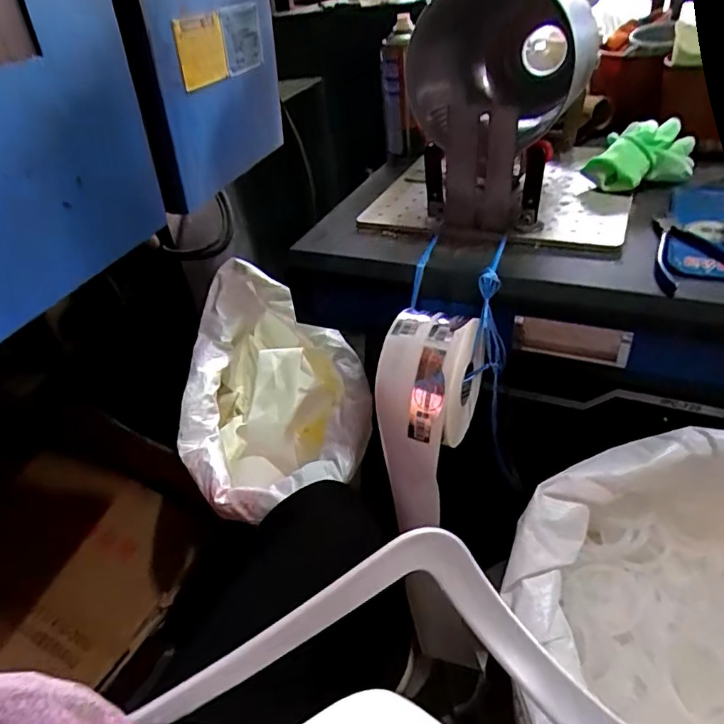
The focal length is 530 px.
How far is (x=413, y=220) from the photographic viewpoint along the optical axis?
2.007ft

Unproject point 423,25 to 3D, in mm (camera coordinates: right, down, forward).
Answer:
(57, -309, 491)

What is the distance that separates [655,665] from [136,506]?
0.879 m

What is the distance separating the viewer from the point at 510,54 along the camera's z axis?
2.247 feet

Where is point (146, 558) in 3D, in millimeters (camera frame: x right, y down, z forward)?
(-396, 361, 977)

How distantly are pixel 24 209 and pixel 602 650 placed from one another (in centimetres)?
64.4

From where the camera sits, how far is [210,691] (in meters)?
0.251

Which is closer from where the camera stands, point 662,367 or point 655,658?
point 655,658

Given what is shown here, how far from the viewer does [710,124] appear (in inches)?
25.32

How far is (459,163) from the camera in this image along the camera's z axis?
566 mm

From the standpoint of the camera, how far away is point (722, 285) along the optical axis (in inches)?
18.33

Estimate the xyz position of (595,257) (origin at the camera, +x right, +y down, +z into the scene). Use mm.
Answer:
(227, -101, 517)

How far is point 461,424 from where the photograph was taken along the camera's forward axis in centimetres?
52.1

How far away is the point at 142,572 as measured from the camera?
97.8cm

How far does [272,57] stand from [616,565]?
776mm

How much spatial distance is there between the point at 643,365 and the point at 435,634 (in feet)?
1.575

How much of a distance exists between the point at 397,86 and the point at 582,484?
1.815 feet

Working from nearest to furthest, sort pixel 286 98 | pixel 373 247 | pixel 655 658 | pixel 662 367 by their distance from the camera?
pixel 655 658 < pixel 662 367 < pixel 373 247 < pixel 286 98

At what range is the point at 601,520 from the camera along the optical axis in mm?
508

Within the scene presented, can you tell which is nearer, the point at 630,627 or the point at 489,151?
the point at 630,627

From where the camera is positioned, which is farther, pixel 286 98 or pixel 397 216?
pixel 286 98

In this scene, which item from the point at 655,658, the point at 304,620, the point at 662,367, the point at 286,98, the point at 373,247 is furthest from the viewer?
the point at 286,98

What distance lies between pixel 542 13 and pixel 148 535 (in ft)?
3.356
